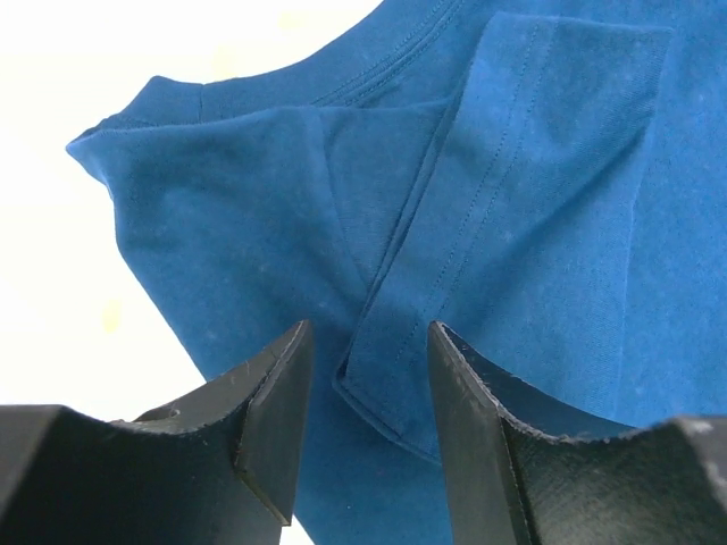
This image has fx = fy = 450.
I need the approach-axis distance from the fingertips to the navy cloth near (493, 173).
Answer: 5.2 centimetres
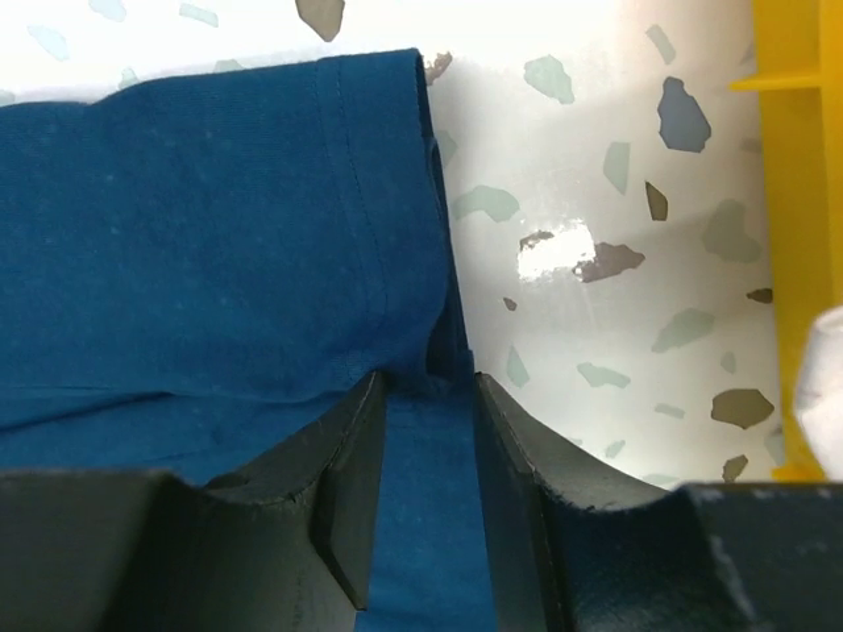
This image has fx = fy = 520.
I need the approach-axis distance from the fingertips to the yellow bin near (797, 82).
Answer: 1.9 centimetres
